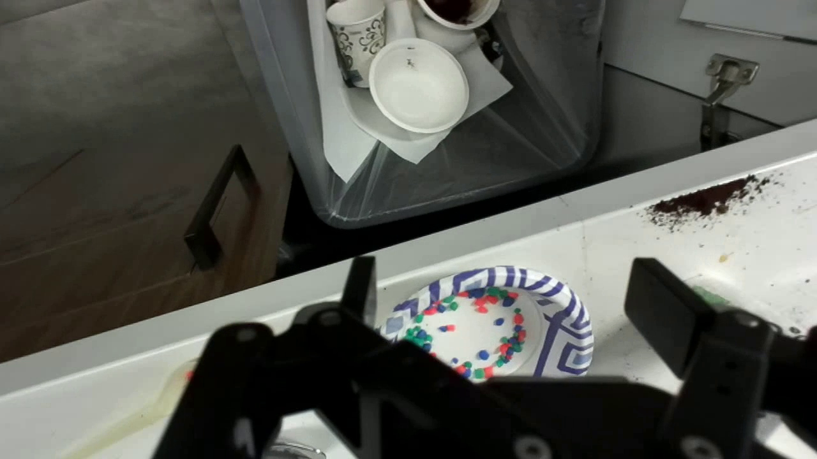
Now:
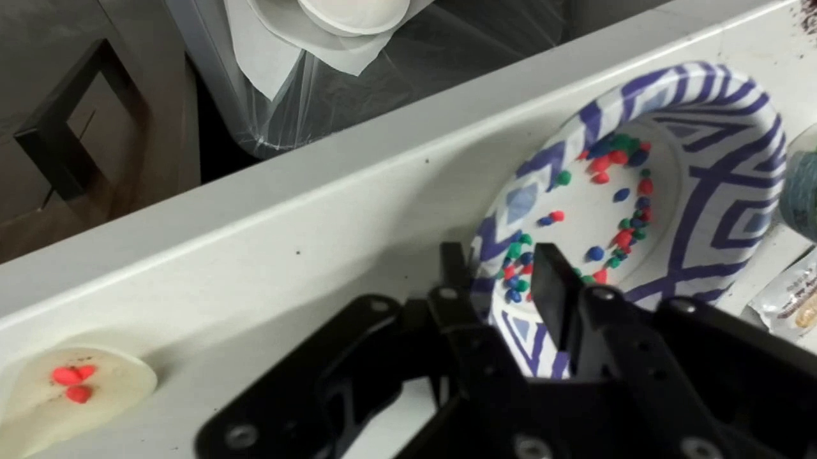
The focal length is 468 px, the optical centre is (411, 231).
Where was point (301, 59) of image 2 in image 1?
[375, 148]
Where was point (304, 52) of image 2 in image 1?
[378, 142]
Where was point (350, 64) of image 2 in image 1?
[412, 153]
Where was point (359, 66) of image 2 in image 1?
[419, 155]
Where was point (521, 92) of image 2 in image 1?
[449, 251]
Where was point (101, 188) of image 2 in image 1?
[222, 263]
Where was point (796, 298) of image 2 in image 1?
hidden
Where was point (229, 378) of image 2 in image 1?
hidden
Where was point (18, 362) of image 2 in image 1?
[173, 365]
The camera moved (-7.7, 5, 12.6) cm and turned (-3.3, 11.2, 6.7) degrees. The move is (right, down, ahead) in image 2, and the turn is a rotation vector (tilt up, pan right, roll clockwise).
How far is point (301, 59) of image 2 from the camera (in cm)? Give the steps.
Match in image 1: (375, 148)
Lens distortion: small
With the camera's turn undone = (375, 148) rotated by (3.3, -11.2, -6.7) degrees = (268, 127)
Parallax in y = 127 - 59 = 68 px
Pixels from centre = 127 - 231 = -104 px
Depth = (focal length * move down - pixels from centre * move ahead) / parallax = (468 * 5 - (-104) * 12.6) / 68 = (2340 - (-1310.4)) / 68 = 3650.4 / 68 = 53.7 cm
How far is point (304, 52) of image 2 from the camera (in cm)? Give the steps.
Match in image 1: (378, 142)
Lens distortion: small
With the camera's turn undone = (378, 142) rotated by (3.3, -11.2, -6.7) degrees = (270, 120)
Parallax in y = 120 - 52 = 68 px
Pixels from centre = 120 - 231 = -111 px
Depth = (focal length * move down - pixels from centre * move ahead) / parallax = (468 * 5 - (-111) * 12.6) / 68 = (2340 - (-1398.6)) / 68 = 3738.6 / 68 = 55.0 cm
